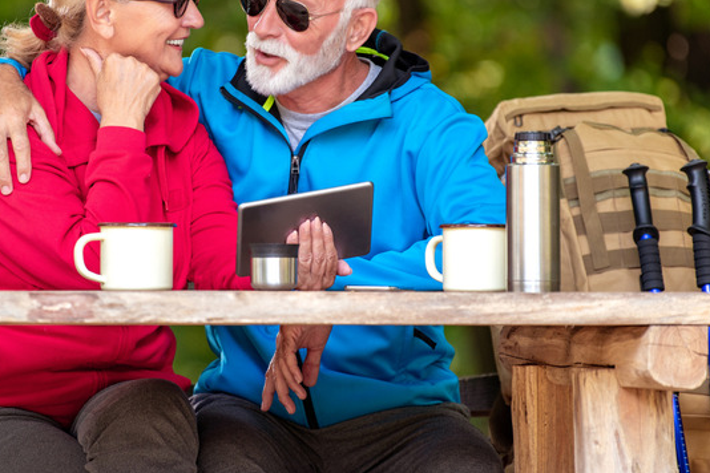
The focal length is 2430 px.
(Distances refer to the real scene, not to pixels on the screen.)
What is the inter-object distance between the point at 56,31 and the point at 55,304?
212 cm

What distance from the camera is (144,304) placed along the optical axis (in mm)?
3744

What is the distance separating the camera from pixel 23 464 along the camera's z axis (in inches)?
183

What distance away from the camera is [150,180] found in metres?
5.41

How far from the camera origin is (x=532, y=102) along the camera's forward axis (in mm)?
6691

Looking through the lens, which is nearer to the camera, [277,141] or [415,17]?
[277,141]

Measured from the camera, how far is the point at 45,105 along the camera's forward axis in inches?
209

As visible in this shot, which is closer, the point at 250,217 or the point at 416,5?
the point at 250,217

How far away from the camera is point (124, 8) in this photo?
5477 millimetres

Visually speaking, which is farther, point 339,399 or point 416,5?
point 416,5

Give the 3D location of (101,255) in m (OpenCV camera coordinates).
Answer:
(-0.42, 0.03, 4.05)

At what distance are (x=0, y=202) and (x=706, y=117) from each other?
7313 millimetres

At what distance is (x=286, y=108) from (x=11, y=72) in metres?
1.18

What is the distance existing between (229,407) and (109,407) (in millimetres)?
828

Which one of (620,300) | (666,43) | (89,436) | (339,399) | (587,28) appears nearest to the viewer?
(620,300)

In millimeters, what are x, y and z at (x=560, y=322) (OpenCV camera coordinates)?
(329, 137, 3906)

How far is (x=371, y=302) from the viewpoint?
3811mm

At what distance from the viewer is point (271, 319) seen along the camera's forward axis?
12.5 feet

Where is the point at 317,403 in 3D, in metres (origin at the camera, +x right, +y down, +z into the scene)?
(-0.09, 0.39, 5.64)

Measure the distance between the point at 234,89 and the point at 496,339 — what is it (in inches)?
36.8

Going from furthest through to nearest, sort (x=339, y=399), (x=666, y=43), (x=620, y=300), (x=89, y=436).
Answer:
(x=666, y=43) > (x=339, y=399) > (x=89, y=436) > (x=620, y=300)

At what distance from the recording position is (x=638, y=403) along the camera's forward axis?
4504 mm

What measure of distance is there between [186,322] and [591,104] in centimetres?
315
